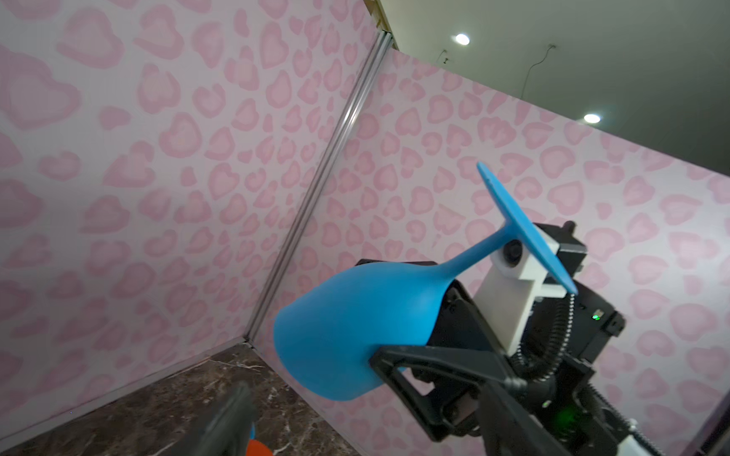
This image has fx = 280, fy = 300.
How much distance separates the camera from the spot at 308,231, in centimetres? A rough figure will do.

Around 88 cm.

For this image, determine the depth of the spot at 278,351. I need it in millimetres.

Approximately 186 mm.

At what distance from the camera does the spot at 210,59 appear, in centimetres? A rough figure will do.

Estimated at 46 cm.

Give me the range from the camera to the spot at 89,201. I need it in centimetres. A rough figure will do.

About 41 cm.

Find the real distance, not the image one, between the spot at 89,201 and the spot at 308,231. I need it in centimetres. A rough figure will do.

It comes to 53 cm.

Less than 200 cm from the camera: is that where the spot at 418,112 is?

Yes.

